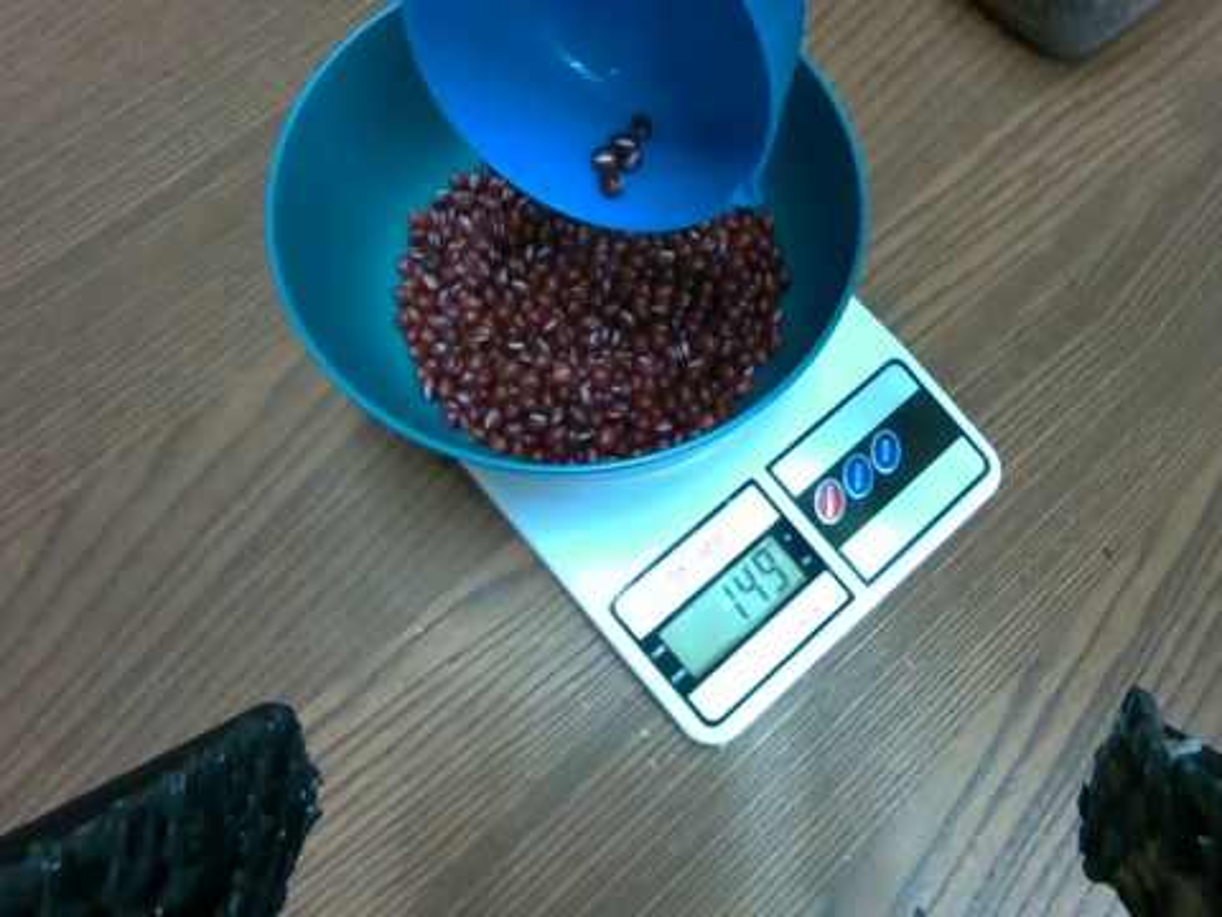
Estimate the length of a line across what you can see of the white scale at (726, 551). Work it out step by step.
Actual size ≈ 15.0 cm
Edges: (587, 612), (902, 350)
Apparent size = √((902 − 587)² + (612 − 350)²) = 410 px
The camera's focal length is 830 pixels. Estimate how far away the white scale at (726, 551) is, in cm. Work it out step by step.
Depth = focal length × actual size ÷ apparent size = 830 × 15.0 ÷ 410 = 30.4 cm
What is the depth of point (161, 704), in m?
0.280
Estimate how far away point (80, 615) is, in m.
0.287
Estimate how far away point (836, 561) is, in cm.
29.2
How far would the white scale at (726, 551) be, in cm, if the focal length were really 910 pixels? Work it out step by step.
Depth = focal length × actual size ÷ apparent size = 910 × 15.0 ÷ 410 = 33.3 cm
